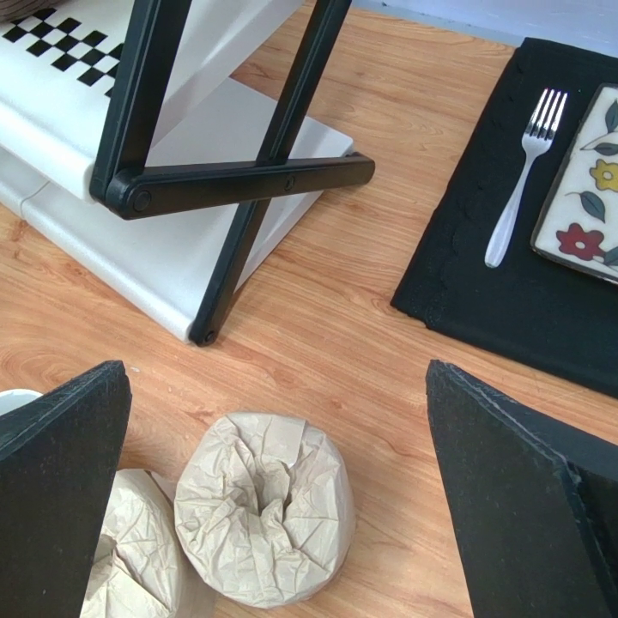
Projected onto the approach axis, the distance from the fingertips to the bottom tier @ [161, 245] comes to 28.1 centimetres.
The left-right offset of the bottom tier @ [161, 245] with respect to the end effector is 10.5 centimetres left.
